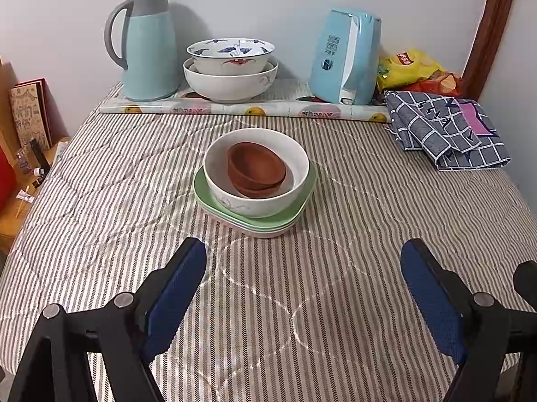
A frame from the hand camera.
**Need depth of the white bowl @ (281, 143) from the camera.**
36.0 cm

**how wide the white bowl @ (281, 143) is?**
11.7 cm

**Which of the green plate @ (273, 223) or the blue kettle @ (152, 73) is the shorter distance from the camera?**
the green plate

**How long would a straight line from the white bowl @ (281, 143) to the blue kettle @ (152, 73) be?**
34.4 cm

